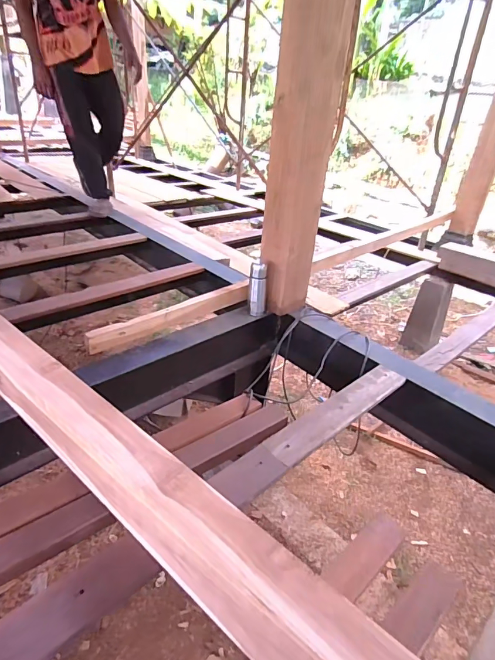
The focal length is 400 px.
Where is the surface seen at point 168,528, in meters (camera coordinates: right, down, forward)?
(-0.123, 0.309, 0.617)

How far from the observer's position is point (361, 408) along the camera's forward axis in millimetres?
1085

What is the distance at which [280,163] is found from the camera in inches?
51.40

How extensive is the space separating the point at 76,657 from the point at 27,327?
115.2cm

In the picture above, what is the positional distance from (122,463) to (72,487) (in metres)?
0.288

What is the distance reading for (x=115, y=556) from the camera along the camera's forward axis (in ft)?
2.239

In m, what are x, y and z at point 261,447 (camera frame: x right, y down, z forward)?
(0.032, 0.275, 0.928)

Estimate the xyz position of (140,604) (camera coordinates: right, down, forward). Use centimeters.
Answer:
(-40.0, 102.6, 148.4)

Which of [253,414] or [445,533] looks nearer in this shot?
[253,414]

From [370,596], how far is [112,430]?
140.9 centimetres

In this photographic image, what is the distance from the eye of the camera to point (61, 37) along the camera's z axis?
2.239 meters

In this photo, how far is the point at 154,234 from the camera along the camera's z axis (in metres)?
2.443

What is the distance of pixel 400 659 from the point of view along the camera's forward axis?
1.529 feet

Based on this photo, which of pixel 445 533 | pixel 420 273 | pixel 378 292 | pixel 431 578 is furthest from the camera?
pixel 420 273

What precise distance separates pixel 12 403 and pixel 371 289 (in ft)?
6.197

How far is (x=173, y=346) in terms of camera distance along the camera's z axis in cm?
130.7

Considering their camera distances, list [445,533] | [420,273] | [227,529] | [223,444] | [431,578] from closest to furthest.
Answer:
[227,529] < [431,578] < [223,444] < [445,533] < [420,273]

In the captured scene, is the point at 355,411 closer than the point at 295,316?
Yes

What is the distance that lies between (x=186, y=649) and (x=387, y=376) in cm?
115.9

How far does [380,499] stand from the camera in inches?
77.64

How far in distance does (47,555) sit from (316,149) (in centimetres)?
127.7

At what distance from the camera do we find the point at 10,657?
1.835ft

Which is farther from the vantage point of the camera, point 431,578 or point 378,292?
point 378,292
